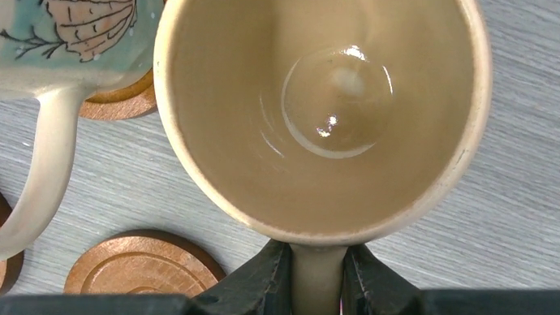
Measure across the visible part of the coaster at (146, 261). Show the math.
Real span ≈ 8.5 cm
Opposite edges: (77, 261), (218, 265)
Span in pixels = √((218 − 77)² + (265 − 261)²) = 141 px
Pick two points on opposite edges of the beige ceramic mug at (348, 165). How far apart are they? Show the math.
Real span ≈ 7.5 cm
Opposite edges: (183, 165), (467, 165)
Span in pixels = 467 − 183 = 284 px
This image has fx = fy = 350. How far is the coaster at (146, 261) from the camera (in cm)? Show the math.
Depth = focal length × real span / span in pixels = 350 × 8.5 / 141 = 21.1 cm
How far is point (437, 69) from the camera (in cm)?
10.3
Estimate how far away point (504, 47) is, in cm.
17.7
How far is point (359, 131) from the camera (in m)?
0.147
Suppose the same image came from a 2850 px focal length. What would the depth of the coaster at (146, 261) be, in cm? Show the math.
Depth = focal length × real span / span in pixels = 2850 × 8.5 / 141 = 171.8 cm
